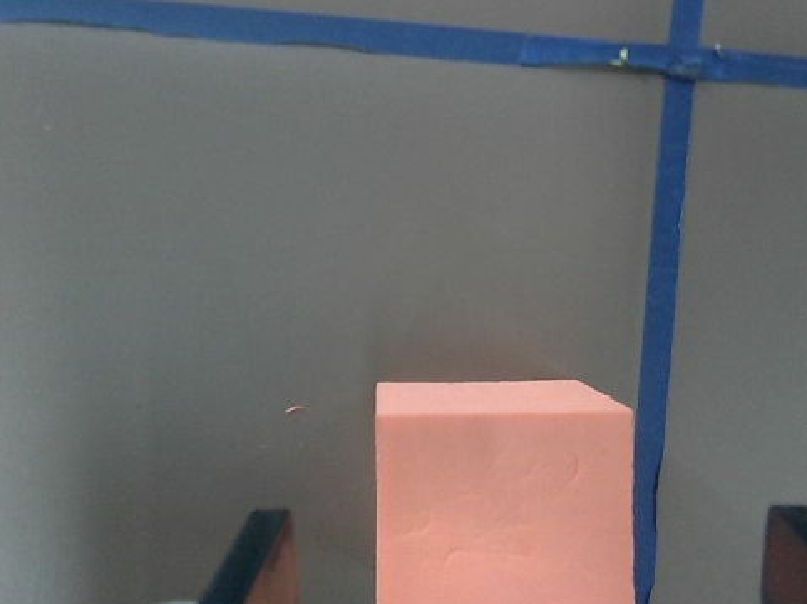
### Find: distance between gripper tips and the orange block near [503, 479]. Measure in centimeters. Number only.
2.4

